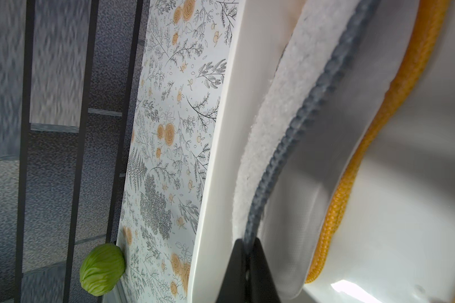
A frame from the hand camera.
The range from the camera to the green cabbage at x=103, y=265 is 43.1 cm.
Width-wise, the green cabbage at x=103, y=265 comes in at 8.9 cm.
